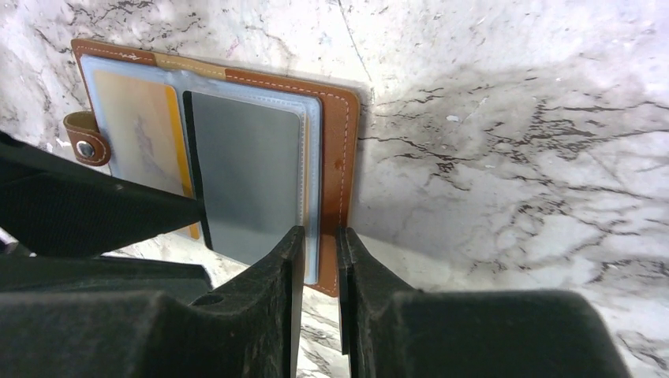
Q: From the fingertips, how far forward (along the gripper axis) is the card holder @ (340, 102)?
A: 2.3 cm
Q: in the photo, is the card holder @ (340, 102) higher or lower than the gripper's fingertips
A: higher
